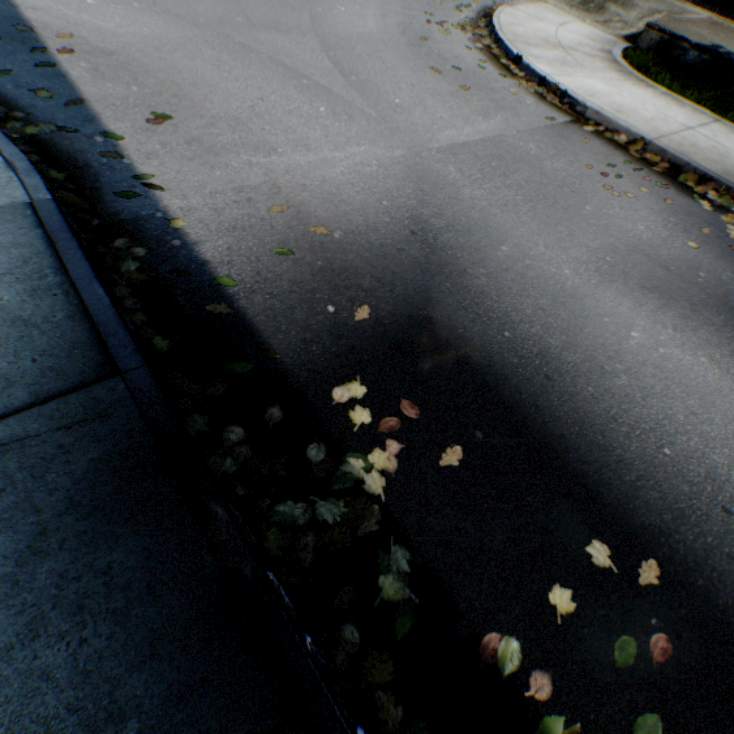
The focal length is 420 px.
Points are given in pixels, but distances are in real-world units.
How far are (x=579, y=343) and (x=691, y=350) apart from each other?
1.17m

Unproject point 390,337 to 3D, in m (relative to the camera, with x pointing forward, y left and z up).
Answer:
(3.17, -0.18, 0.23)

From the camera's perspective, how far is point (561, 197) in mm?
4980

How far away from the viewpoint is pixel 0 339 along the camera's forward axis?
7.95 ft

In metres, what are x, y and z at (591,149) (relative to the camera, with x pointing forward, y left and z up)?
(6.05, -3.37, 3.27)

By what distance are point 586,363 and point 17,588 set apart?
3700mm

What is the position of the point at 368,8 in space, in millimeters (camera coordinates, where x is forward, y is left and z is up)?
(8354, -39, 7270)

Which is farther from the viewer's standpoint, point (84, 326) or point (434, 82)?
point (434, 82)

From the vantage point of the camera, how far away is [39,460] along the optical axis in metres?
2.07

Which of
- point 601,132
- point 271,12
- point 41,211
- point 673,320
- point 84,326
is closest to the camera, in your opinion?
point 84,326

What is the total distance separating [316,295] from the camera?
10.9ft

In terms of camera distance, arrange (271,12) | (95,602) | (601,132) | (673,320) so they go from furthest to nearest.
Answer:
(271,12), (601,132), (673,320), (95,602)

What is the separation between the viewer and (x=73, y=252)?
2.90 m

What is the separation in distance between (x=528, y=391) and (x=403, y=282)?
1373mm

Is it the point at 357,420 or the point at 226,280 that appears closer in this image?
the point at 357,420

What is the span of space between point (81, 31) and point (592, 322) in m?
7.03

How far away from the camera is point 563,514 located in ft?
8.32

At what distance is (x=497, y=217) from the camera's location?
14.6 ft

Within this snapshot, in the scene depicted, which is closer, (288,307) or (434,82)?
(288,307)

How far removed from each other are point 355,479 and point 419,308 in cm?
157

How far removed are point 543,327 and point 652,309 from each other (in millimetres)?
1356

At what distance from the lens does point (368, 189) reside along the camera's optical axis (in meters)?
4.34

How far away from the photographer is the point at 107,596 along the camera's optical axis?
1.80m
